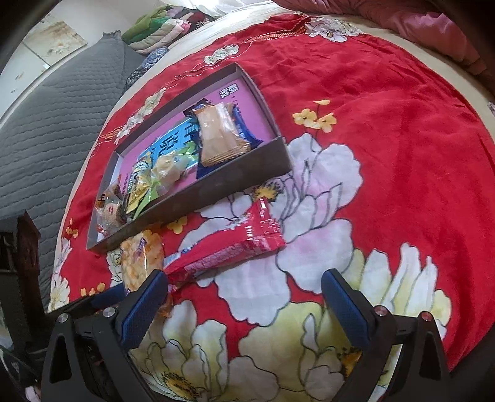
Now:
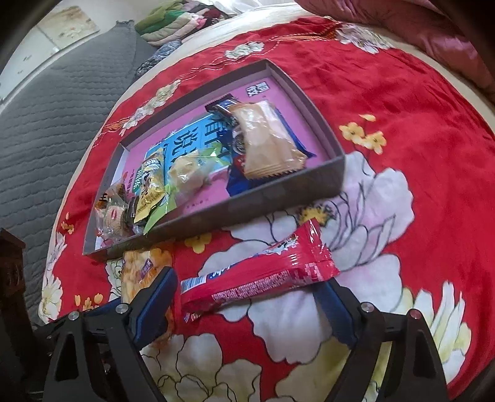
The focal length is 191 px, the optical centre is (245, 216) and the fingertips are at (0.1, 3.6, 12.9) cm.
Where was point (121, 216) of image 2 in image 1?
[116, 211]
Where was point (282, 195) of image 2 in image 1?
[239, 178]
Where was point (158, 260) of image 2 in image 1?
[150, 238]
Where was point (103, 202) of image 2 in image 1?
[101, 201]
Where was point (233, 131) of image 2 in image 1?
[199, 131]
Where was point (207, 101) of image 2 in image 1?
[186, 106]
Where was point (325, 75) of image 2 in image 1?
[287, 70]
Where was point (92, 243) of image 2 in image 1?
[94, 239]
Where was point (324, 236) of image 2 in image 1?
[275, 208]
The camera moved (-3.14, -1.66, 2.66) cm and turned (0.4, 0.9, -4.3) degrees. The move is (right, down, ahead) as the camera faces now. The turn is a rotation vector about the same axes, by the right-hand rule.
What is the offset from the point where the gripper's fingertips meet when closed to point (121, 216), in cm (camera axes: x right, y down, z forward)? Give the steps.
Same point in image 1: (116, 211)
Lens distortion: too large to triangulate
Estimated depth: about 16.3 cm
Right of the camera: about -12.6 cm
Down from the camera: about 0.0 cm
Offset = (right, down, depth) - fingertips = (-12.6, 0.0, 16.3) - (0.1, 3.6, 12.9) = (-12.7, -3.6, 3.4) cm
Between the fingers? no
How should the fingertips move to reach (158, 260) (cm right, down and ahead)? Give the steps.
Same point in image 1: (150, 238)
Lens distortion: too large to triangulate
Estimated depth: about 13.4 cm
Right of the camera: about -6.8 cm
Down from the camera: about 3.4 cm
Offset = (right, down, depth) - fingertips = (-6.8, 3.4, 13.4) - (0.1, 3.6, 12.9) = (-6.9, -0.2, 0.5) cm
Between the fingers? no
